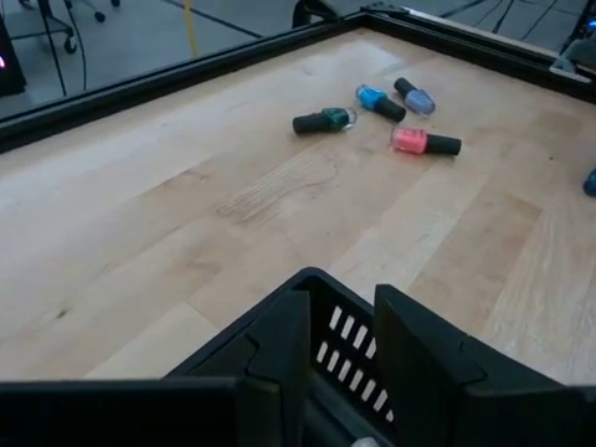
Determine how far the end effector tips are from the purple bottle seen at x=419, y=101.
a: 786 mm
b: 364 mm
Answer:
b
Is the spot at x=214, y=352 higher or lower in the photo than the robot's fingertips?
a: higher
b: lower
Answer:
b
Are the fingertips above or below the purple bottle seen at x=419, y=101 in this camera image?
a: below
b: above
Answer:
a
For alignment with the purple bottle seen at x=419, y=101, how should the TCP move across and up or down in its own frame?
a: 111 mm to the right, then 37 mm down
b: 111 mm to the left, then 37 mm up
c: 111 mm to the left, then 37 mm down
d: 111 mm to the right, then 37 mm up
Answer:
d
